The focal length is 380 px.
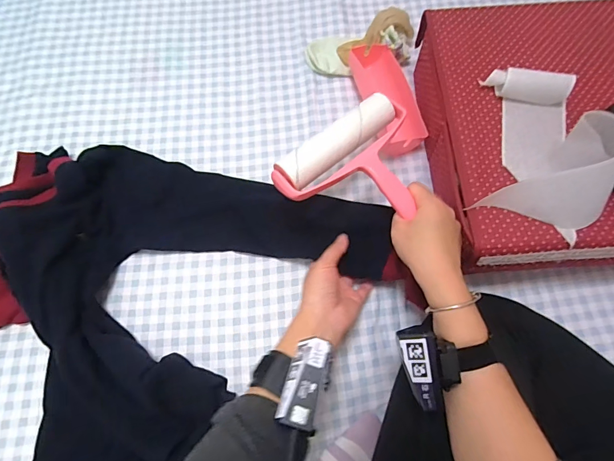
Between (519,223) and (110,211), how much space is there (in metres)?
0.507

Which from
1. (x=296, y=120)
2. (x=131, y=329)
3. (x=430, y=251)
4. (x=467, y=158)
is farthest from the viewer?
(x=296, y=120)

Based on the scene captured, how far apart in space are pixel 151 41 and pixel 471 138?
535 mm

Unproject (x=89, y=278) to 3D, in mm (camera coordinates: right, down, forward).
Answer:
(-263, 57, 490)

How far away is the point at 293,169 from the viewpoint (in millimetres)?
423

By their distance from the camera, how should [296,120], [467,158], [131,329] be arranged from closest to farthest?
[467,158] < [131,329] < [296,120]

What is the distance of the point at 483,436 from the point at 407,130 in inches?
15.05

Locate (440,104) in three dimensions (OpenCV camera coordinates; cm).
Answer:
(17.0, -16.1, 47.2)

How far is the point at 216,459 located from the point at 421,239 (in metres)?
0.258

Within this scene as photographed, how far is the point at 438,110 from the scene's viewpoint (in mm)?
479

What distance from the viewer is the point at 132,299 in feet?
1.677

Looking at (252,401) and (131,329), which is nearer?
(252,401)

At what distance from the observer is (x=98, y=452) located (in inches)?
17.13

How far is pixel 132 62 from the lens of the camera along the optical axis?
0.630 meters

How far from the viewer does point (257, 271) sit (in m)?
0.515

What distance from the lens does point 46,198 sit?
0.514 m

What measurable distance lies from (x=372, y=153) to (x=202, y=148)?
0.277 m

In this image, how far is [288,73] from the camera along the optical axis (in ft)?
1.996

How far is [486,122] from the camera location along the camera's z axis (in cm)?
44.6

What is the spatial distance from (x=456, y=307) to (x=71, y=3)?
78.2 centimetres

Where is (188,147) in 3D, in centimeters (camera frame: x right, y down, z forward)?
(-17.3, -12.4, 57.7)

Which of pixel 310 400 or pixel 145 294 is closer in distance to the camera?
pixel 310 400

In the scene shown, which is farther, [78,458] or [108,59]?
[108,59]
